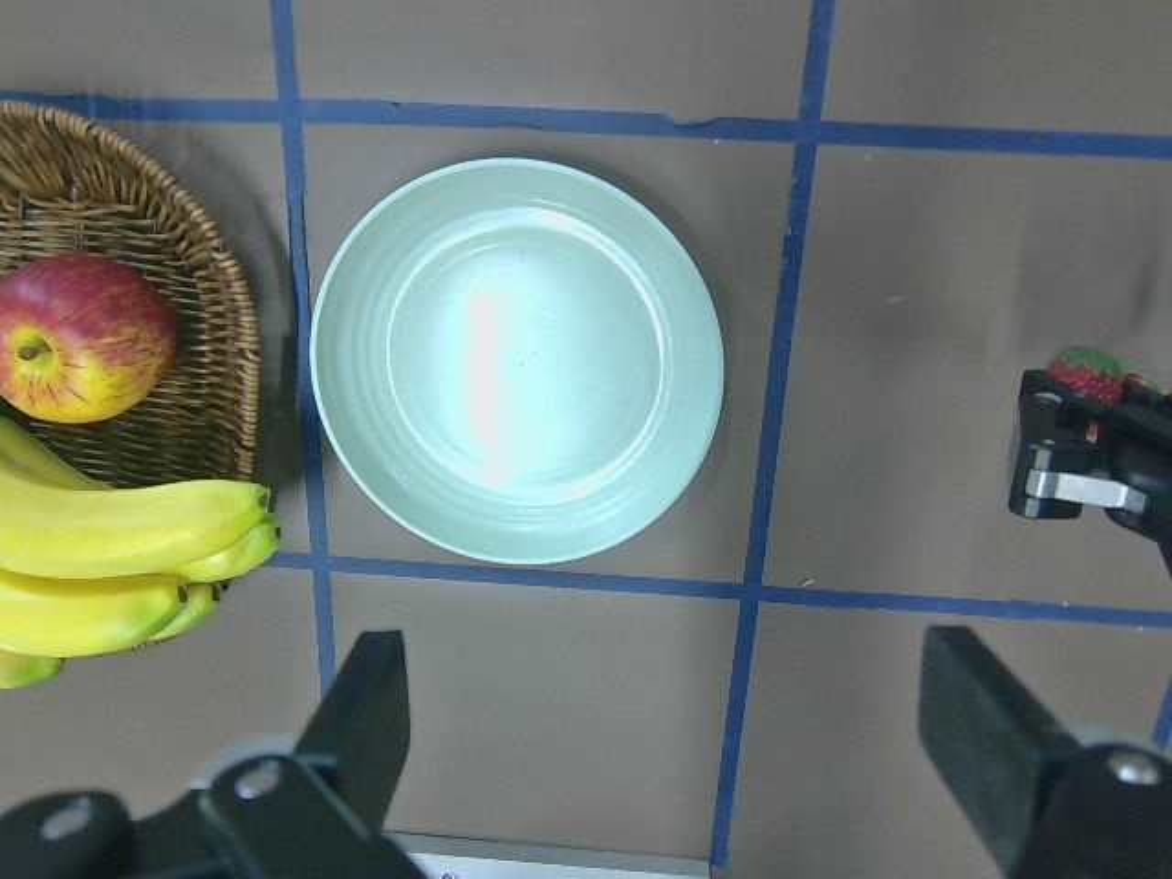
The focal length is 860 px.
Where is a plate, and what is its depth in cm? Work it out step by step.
Location: (519, 358)
Edges: (312, 360), (722, 360)
Apparent span = 722 - 312 = 410 px
Physical span ≈ 19.6 cm
Depth = focal length * physical span / apparent span = 860 * 19.6 / 410 = 41.1 cm
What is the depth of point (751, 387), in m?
0.43
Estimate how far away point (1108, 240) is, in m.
0.40
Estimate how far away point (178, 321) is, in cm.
42.5
